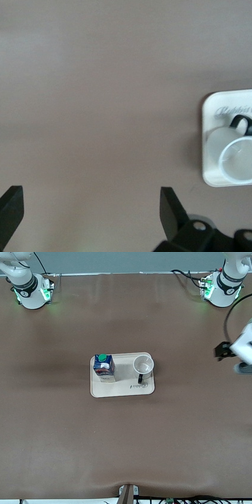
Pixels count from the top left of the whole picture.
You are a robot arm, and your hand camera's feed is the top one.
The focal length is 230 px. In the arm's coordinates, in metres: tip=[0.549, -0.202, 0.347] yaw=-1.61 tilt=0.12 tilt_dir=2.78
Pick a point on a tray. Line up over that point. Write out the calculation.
Tray: at (218, 126)
Going straight down, the gripper lands at: (107, 107)
Offset right in the picture: about 0.243 m
Offset up in the picture: about -0.044 m
Picture right, in the arm's axes = (cos(yaw), sin(yaw)) = (cos(-1.61), sin(-1.61)) = (-0.039, -0.999)
Picture up, in the arm's axes = (-sin(yaw), cos(yaw)) = (0.999, -0.039)
Move = offset right * picture right + offset up * picture up = 0.243 * (-0.039, -0.999) + (-0.044) * (0.999, -0.039) = (-0.053, -0.241) m
Goal = tip + move = (0.549, -0.202) + (-0.053, -0.241) = (0.496, -0.443) m
Distance to move = sqrt((-0.053)^2 + (-0.241)^2) = 0.247 m
Already lined up (within 0.02 m)? 0.247 >= 0.02, so no
